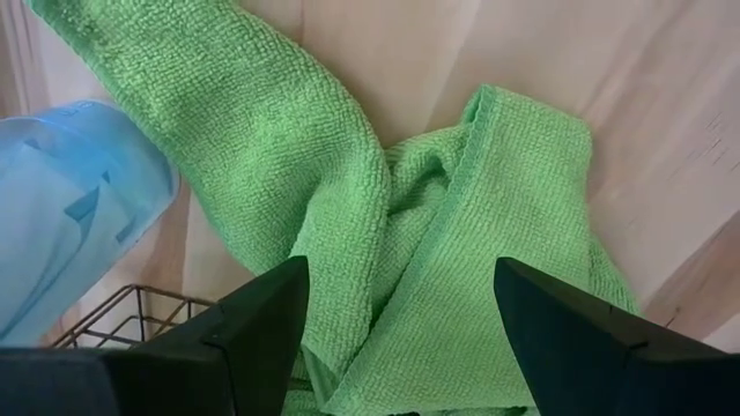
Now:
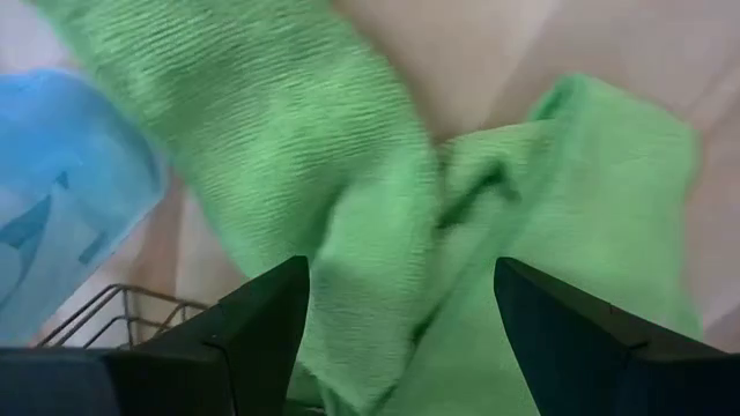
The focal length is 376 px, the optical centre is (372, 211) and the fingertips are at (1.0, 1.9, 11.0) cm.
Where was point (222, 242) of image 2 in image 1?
[219, 232]
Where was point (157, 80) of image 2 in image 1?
[167, 104]
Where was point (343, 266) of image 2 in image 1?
[317, 246]
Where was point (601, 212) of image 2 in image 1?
[521, 190]
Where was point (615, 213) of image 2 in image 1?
[533, 191]
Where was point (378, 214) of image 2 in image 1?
[342, 201]
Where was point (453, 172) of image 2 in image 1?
[400, 167]
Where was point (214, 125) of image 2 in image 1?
[211, 137]
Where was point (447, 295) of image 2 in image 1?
[405, 266]
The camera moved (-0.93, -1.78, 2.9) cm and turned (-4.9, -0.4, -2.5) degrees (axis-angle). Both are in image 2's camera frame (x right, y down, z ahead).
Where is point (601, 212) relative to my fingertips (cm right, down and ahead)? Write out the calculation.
Match in image 1: (521, 190)
Lens distortion: small
Without the rotation = (521, 190) rotated by (4.9, 0.4, 2.5) degrees = (527, 164)
Parallax in x = 527 - 601 = -74 px
Pixels from centre = 527 - 372 = 155 px
Depth = (focal length * move right - pixels from centre * move ahead) / parallax = (376 * (-0.93) - 155 * 2.9) / (-74) = (-349.68 - 449.5) / (-74) = -799.18 / (-74) = 10.8 cm
Right of the camera = (x - centre x) * depth / focal length = (601 - 372) * 10.8 / 376 = 6.6 cm
Down from the camera = (y - centre y) * depth / focal length = (212 - 211) * 10.8 / 376 = 0.0 cm
Offset = (right, down, depth) - fingertips = (6.6, 0.0, 10.8) - (1.0, 1.9, 11.0) = (5.6, -1.9, -0.2) cm
Between the fingers? no
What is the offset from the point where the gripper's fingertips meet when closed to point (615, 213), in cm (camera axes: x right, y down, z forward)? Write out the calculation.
Match in image 1: (533, 191)
Lens distortion: small
Without the rotation = (533, 191) rotated by (4.9, 0.4, 2.5) degrees = (539, 166)
Parallax in x = 539 - 615 = -76 px
Pixels from centre = 539 - 372 = 167 px
Depth = (focal length * move right - pixels from centre * move ahead) / parallax = (376 * (-0.93) - 167 * 2.9) / (-76) = (-349.68 - 484.3) / (-76) = -833.98 / (-76) = 11.0 cm
Right of the camera = (x - centre x) * depth / focal length = (615 - 372) * 11.0 / 376 = 7.1 cm
Down from the camera = (y - centre y) * depth / focal length = (213 - 211) * 11.0 / 376 = 0.1 cm
Offset = (right, down, depth) - fingertips = (7.1, 0.1, 11.0) - (1.0, 1.9, 11.0) = (6.1, -1.8, 0.0) cm
Between the fingers? no
